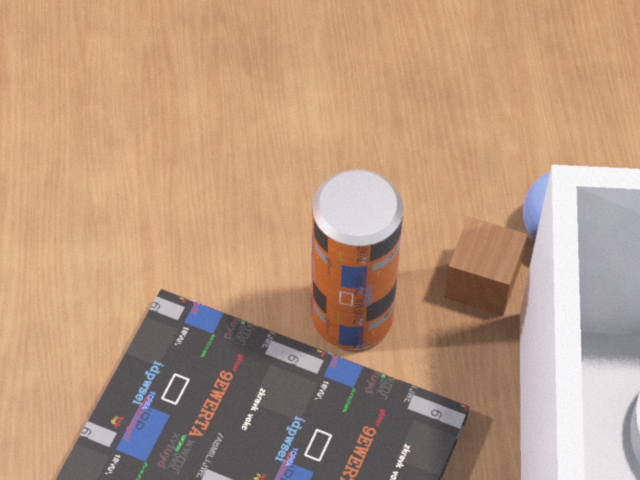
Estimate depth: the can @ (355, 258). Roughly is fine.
101 cm.
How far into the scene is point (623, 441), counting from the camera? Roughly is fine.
107 cm.
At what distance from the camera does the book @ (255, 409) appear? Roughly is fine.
107 cm.
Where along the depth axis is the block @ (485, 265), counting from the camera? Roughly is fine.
110 cm.
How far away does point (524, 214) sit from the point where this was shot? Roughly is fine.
113 cm.
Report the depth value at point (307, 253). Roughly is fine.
115 cm.
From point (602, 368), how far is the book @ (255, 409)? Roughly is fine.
22 cm.
